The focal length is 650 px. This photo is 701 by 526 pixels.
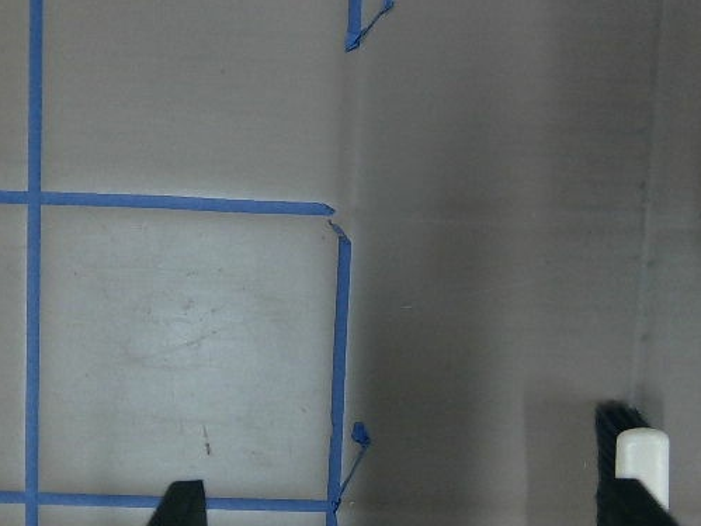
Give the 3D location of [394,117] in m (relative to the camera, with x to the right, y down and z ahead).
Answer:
(0.034, -0.113, 0.503)

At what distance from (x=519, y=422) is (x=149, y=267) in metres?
0.319

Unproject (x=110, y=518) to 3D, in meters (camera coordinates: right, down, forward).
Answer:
(-0.192, 0.204, 0.525)

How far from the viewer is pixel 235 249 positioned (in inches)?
20.08

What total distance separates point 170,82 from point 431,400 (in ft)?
1.053

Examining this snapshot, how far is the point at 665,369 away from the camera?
0.524m

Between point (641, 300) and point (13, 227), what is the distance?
1.627ft

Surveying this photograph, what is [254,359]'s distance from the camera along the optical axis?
20.37 inches

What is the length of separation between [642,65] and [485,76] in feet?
0.405

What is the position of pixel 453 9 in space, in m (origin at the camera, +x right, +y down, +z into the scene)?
(0.079, -0.194, 0.497)

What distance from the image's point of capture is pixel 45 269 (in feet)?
1.668

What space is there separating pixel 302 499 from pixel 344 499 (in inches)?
1.34

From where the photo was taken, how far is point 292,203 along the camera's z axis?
50.7cm

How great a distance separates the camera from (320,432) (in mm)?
523

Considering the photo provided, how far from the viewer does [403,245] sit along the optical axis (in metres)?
0.512

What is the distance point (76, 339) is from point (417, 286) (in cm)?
27.1

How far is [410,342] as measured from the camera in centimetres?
51.9

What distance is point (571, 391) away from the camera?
20.64 inches
